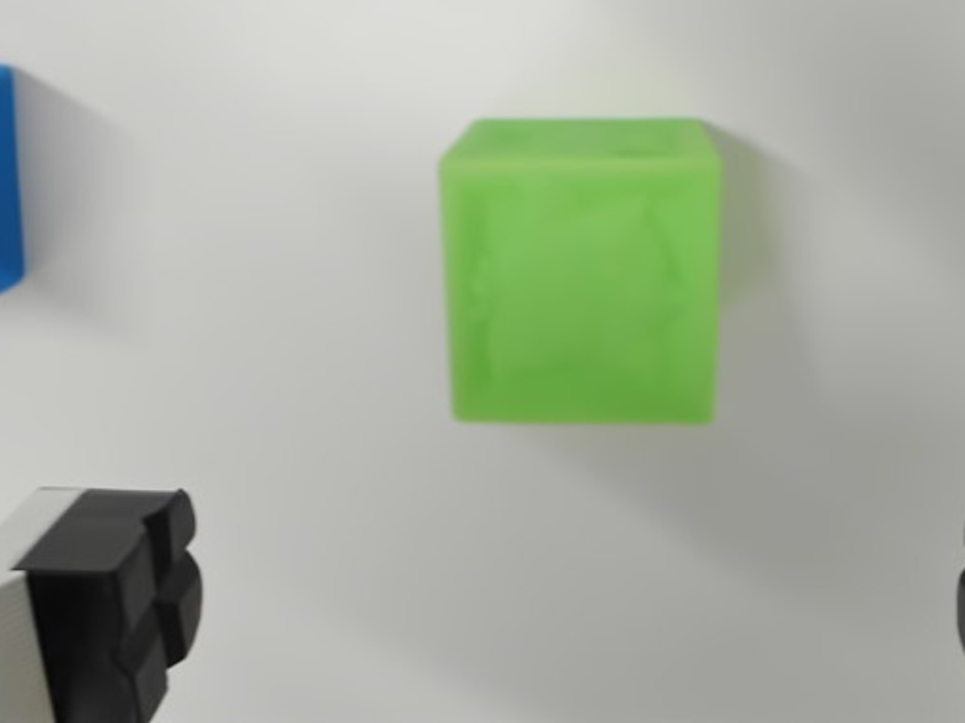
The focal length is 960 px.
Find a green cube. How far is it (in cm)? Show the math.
Position in the image: (578, 222)
Edges: (447, 271), (716, 271)
Size in pixels = 716 - 447 = 269 px
Actual size ≈ 5.3 cm
Depth = focal length · actual size / size in pixels = 960 · 5.3 / 269 = 18.9 cm
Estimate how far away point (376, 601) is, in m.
0.27
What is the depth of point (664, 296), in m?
0.19
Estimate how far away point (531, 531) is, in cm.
26.1
